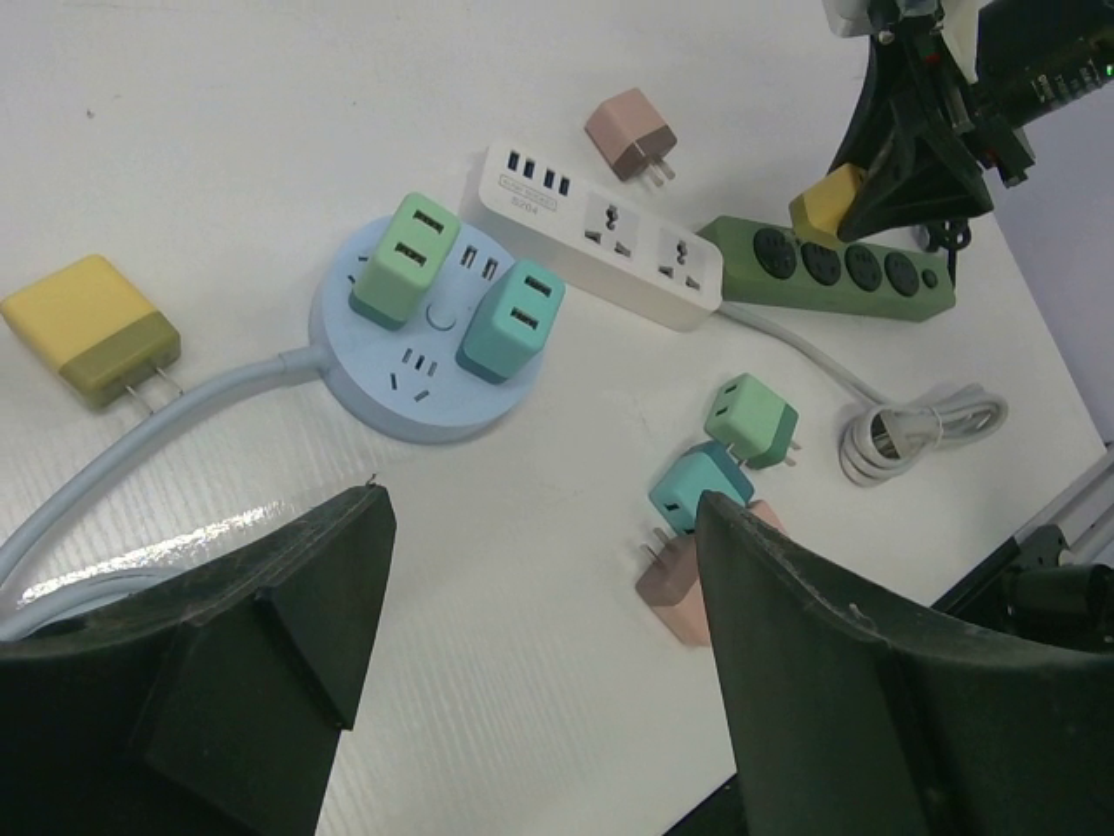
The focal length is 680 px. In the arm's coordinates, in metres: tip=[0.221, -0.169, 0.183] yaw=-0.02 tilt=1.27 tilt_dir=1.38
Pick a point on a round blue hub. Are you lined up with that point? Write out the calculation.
Round blue hub: pixel (420, 373)
Where the gripper would land if lowered straight down: (365, 575)
Gap right in the image: about 0.009 m
Gap up in the image: about 0.086 m
Image right, in the arm's axes = (cos(yaw), sin(yaw)) = (cos(-0.02), sin(-0.02)) = (1.000, -0.020)
Image up, in the arm's axes = (-sin(yaw), cos(yaw)) = (0.020, 1.000)
Move = gap right * image right + gap up * image up = 0.009 * (1.000, -0.020) + 0.086 * (0.020, 1.000) = (0.011, 0.086) m
Goal = tip + move = (0.221, -0.169) + (0.011, 0.086) = (0.232, -0.083) m
Distance to move = sqrt(0.011^2 + 0.086^2) = 0.087 m
Lined up (within 0.02 m)? 0.087 >= 0.02, so no
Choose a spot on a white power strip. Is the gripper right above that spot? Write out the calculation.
White power strip: pixel (601, 235)
Where the gripper would land if lowered straight down: (365, 575)
Gap right in the image: about 0.101 m
Gap up in the image: about 0.186 m
Image right, in the arm's axes = (cos(yaw), sin(yaw)) = (cos(-0.02), sin(-0.02)) = (1.000, -0.020)
Image up, in the arm's axes = (-sin(yaw), cos(yaw)) = (0.020, 1.000)
Move = gap right * image right + gap up * image up = 0.101 * (1.000, -0.020) + 0.186 * (0.020, 1.000) = (0.105, 0.184) m
Goal = tip + move = (0.221, -0.169) + (0.105, 0.184) = (0.326, 0.015) m
Distance to move = sqrt(0.105^2 + 0.184^2) = 0.212 m
Lined up (within 0.02 m)? 0.212 >= 0.02, so no
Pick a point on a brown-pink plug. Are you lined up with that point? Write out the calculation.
Brown-pink plug: pixel (630, 131)
Where the gripper would land if lowered straight down: (365, 575)
Gap right in the image: about 0.125 m
Gap up in the image: about 0.271 m
Image right, in the arm's axes = (cos(yaw), sin(yaw)) = (cos(-0.02), sin(-0.02)) = (1.000, -0.020)
Image up, in the arm's axes = (-sin(yaw), cos(yaw)) = (0.020, 1.000)
Move = gap right * image right + gap up * image up = 0.125 * (1.000, -0.020) + 0.271 * (0.020, 1.000) = (0.130, 0.269) m
Goal = tip + move = (0.221, -0.169) + (0.130, 0.269) = (0.351, 0.100) m
Distance to move = sqrt(0.130^2 + 0.269^2) = 0.299 m
Lined up (within 0.02 m)? 0.299 >= 0.02, so no
